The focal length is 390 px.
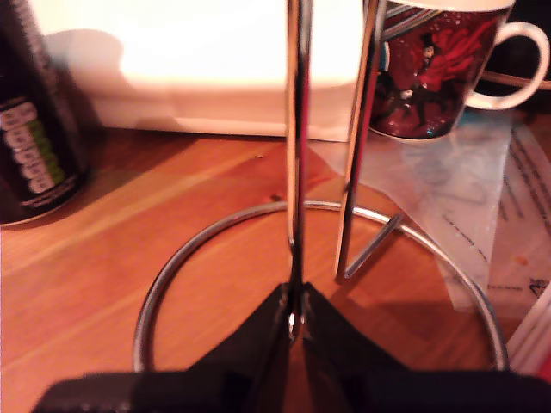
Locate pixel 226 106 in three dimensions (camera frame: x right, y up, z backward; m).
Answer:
(-0.030, 0.057, -0.211)

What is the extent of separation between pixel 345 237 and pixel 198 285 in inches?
2.82

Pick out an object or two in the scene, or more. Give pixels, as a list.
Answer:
- metallic stand [296, 171]

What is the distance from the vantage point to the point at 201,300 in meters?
0.159

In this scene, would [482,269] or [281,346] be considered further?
[482,269]

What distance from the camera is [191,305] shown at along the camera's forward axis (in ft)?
0.517

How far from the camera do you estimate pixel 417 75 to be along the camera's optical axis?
0.220 metres

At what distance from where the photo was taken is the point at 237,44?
0.197 metres

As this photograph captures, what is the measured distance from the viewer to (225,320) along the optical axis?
6.01 inches

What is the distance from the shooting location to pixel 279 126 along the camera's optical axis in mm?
230

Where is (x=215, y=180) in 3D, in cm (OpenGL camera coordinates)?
(-3.7, 1.8, -22.0)

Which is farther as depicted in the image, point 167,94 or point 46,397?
point 167,94

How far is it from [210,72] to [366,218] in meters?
0.105

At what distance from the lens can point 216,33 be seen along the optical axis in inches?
7.93

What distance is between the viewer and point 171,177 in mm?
221

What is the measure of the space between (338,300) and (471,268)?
0.062 meters

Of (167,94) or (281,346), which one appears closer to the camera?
(281,346)

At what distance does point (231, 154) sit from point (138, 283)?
10.3 cm
